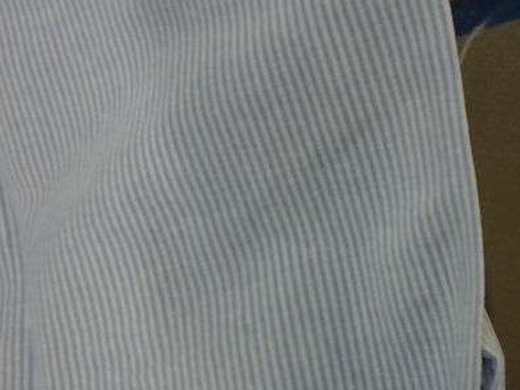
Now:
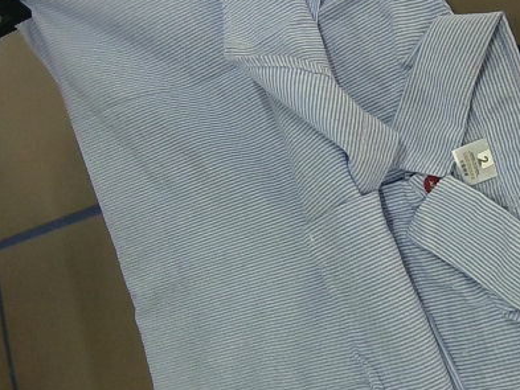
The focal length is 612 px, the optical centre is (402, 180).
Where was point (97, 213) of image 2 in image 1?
out of view
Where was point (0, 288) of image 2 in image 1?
out of view
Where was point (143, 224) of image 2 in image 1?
out of view
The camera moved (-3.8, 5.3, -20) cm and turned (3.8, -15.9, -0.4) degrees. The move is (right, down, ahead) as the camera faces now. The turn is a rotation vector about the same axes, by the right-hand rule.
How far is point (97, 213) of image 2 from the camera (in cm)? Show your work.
Same point in image 1: out of view, so can't triangulate
Depth ~ 57.8 cm
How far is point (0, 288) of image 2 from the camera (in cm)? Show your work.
Same point in image 1: out of view, so can't triangulate
Depth ~ 66.4 cm
